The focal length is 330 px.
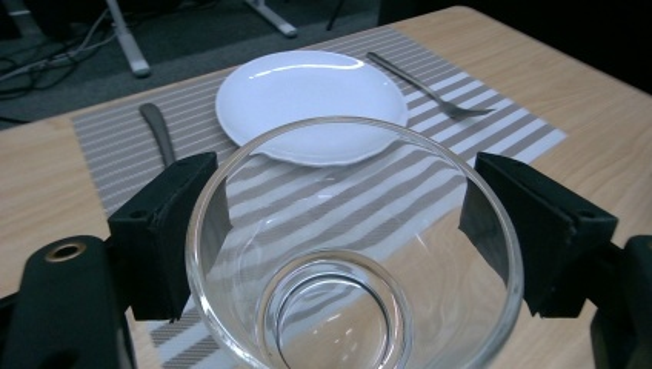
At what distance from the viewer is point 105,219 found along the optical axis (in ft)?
0.877

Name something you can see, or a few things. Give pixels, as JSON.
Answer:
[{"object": "glass tumbler", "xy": [349, 254]}]

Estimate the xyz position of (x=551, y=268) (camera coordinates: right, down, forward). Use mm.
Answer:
(51, 19, 75)

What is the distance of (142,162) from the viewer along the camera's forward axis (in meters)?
0.308

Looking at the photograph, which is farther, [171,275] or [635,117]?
[635,117]

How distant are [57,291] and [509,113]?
0.447 meters

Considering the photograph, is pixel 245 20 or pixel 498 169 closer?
pixel 498 169

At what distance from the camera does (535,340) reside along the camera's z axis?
0.230 metres

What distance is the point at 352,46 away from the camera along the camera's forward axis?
1.548ft

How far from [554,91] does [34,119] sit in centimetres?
163.1

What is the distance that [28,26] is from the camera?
5.481 ft

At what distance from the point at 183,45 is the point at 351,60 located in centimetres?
155.1

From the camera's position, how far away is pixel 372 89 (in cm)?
39.0

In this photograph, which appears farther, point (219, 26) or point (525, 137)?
point (219, 26)

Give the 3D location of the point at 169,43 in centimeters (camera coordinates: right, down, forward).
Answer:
(-78.4, -70.7, 166.3)

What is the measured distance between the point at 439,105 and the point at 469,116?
3.7 cm

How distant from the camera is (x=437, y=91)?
417mm

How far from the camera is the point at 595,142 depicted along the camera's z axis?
1.240ft
